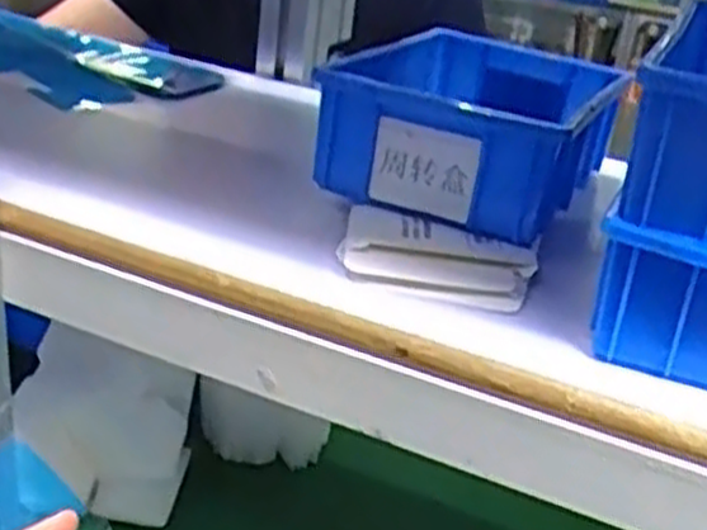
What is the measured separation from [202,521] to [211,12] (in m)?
0.621

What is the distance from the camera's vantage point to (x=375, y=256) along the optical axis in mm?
450

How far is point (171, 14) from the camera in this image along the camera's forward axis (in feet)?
3.428

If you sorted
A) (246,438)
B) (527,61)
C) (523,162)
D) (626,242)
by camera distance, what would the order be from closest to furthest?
(626,242) < (523,162) < (527,61) < (246,438)

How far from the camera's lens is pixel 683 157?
348 mm

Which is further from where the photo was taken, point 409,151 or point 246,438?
point 246,438

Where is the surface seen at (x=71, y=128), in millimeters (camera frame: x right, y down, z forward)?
(-181, -88, 633)

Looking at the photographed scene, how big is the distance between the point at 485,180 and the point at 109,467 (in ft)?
1.067

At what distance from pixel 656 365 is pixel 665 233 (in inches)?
2.19

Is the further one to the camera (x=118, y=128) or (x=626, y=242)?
(x=118, y=128)

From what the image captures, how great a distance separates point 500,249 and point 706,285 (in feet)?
0.375

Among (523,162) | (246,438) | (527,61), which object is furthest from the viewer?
(246,438)

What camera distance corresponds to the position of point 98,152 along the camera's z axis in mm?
669

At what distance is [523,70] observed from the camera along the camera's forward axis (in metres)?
0.601

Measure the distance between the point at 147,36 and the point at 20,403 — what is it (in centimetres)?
50.8

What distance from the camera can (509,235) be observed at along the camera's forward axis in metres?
0.464

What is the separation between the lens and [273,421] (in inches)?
25.53

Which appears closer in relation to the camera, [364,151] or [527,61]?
[364,151]

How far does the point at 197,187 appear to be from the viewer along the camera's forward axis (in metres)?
0.739

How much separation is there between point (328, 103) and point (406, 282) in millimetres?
97

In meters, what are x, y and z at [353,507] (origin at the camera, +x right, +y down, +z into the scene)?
(0.000, 0.161, 0.651)

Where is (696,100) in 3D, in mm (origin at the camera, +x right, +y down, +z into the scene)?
(116, -56, 333)

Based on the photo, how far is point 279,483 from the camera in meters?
0.668
